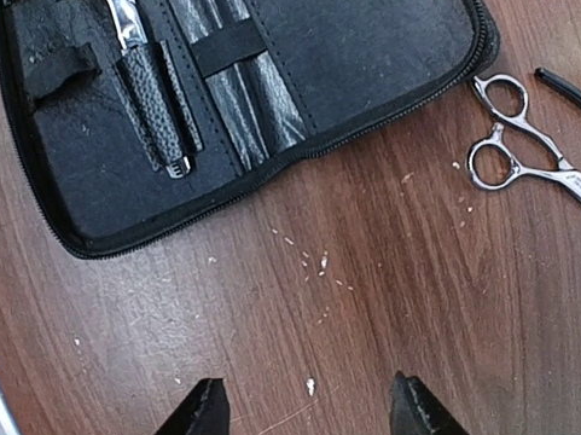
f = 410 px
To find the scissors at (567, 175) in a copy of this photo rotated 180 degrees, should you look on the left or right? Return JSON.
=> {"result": "left"}
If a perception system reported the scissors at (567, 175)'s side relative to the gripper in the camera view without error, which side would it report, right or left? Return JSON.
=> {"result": "right"}
